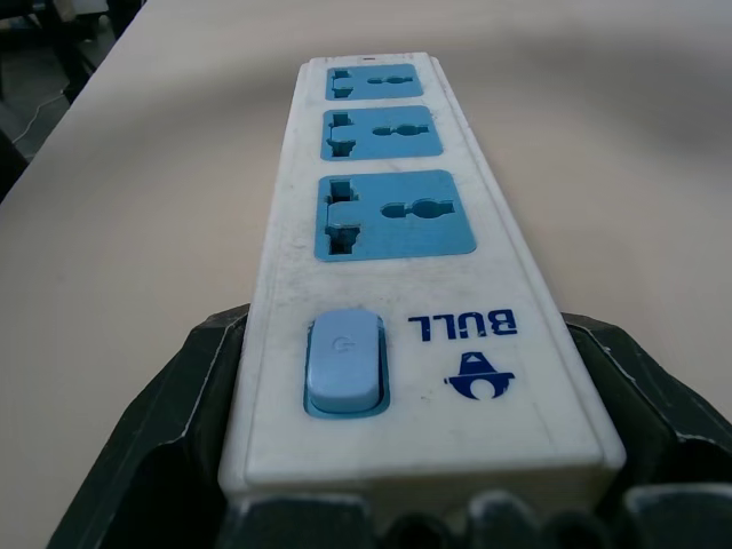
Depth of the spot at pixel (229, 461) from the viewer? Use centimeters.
Around 6.0 cm.
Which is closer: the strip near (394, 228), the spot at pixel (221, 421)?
The spot at pixel (221, 421).
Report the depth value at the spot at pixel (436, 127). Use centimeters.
Around 13.1 cm.
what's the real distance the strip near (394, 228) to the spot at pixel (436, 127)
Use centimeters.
Around 5.1 cm.
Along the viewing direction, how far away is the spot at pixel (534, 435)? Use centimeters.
Around 6.1 cm.
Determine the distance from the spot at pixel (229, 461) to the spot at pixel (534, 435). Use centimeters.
Around 4.1 cm.
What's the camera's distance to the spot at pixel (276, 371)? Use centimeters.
Around 6.9 cm.
